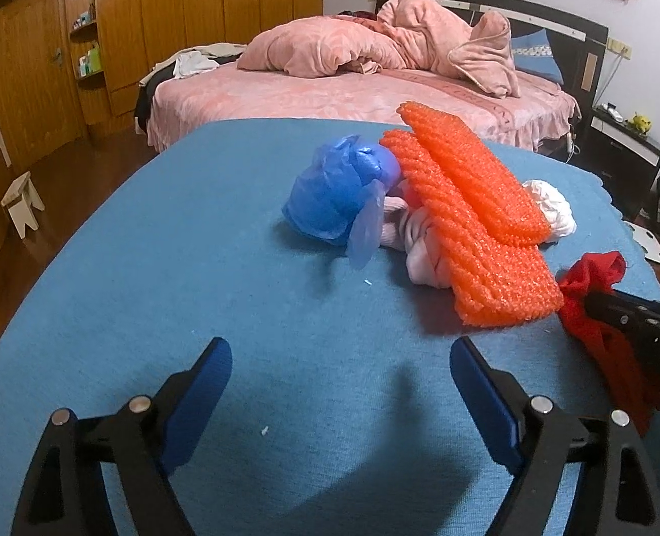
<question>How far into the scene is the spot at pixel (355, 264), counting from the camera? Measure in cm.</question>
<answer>roughly 15.0 cm</answer>
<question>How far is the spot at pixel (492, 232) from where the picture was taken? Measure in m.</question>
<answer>roughly 0.149 m</answer>
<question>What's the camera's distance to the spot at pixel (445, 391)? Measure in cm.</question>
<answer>roughly 13.4 cm</answer>
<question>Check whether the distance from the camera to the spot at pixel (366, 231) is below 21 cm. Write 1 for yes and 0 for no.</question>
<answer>1</answer>
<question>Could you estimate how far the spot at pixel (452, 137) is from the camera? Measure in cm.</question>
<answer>roughly 18.2 cm</answer>
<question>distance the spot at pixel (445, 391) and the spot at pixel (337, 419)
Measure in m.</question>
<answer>roughly 0.053 m</answer>
